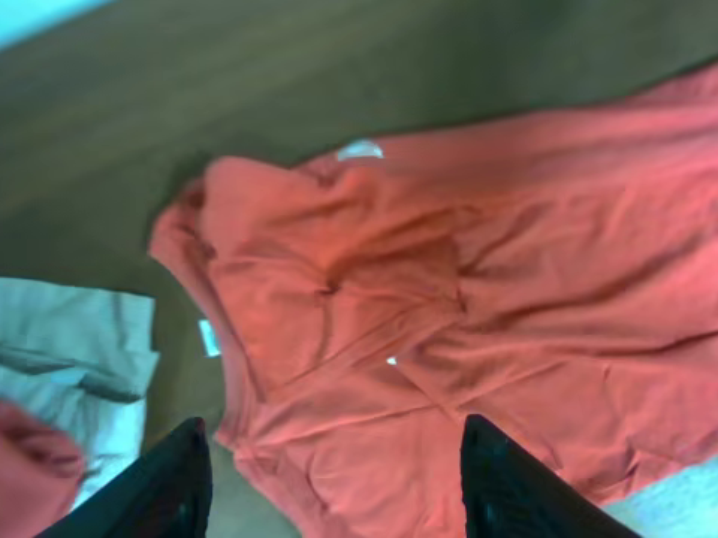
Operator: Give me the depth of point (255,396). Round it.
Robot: ~0.43 metres.
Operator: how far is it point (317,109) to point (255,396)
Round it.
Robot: ~0.27 metres.
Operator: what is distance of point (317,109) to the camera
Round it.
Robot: ~0.44 metres.
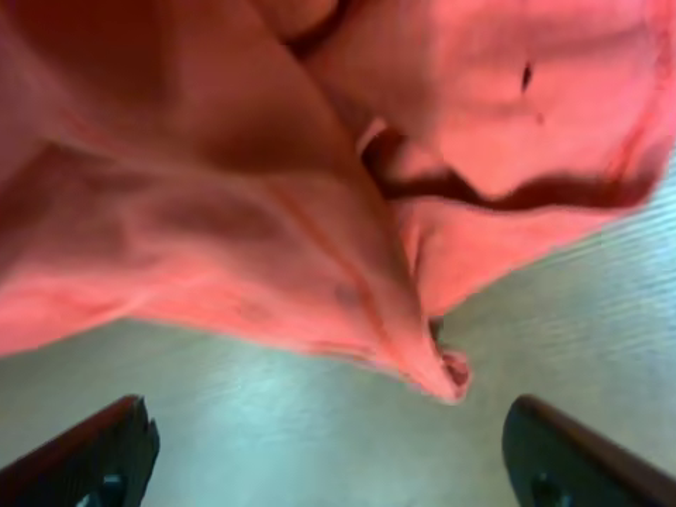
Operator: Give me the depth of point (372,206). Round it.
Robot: ~0.14 metres.
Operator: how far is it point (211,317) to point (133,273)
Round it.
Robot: ~0.03 metres.
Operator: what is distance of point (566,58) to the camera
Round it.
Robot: ~0.11 metres.
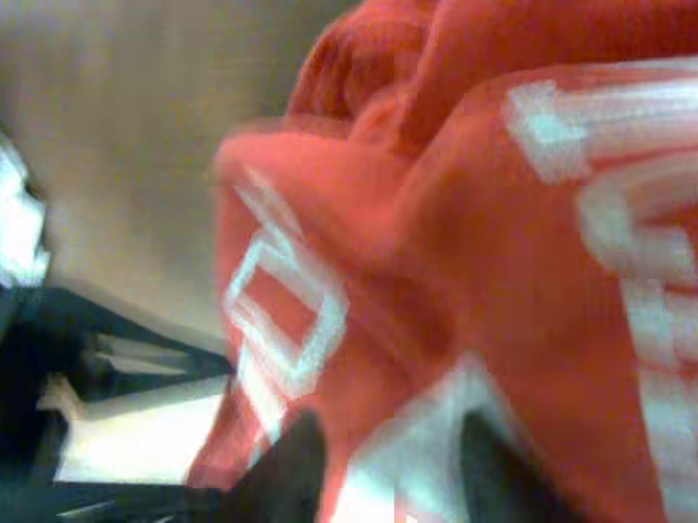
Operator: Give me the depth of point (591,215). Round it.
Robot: ~0.06 metres.
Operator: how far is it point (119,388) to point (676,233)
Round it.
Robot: ~0.22 metres.
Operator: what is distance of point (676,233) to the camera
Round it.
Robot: ~0.06 metres.
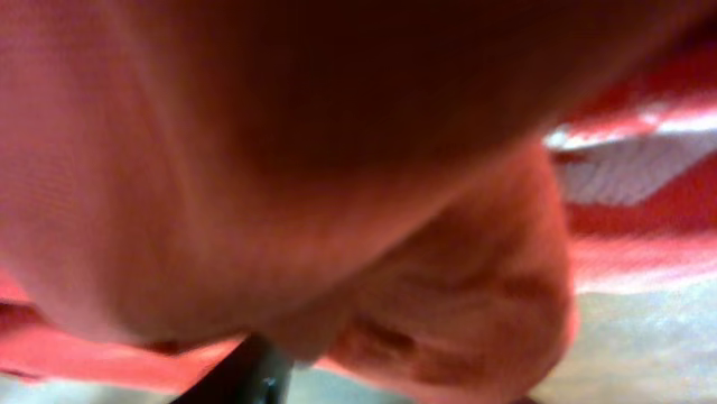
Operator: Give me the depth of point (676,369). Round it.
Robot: ~0.18 metres.
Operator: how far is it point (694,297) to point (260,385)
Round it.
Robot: ~0.17 metres.
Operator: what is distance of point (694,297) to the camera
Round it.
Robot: ~0.14 metres.
